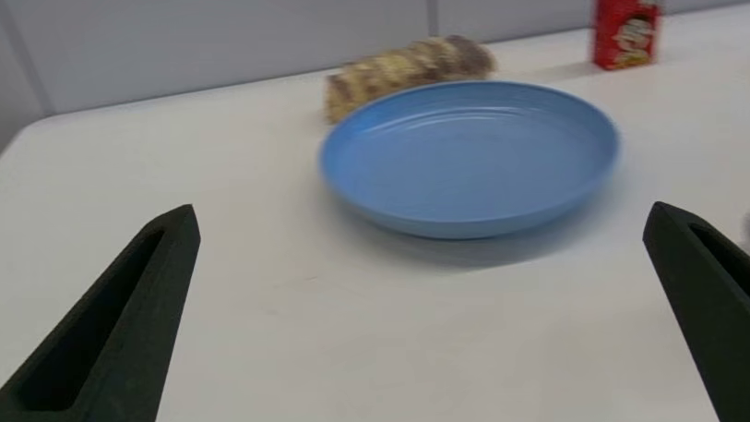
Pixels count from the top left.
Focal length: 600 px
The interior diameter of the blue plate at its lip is 19.1 cm.
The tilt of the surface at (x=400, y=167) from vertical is 89 deg.
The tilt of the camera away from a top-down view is 57 deg.
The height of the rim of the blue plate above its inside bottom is 2.0 cm.
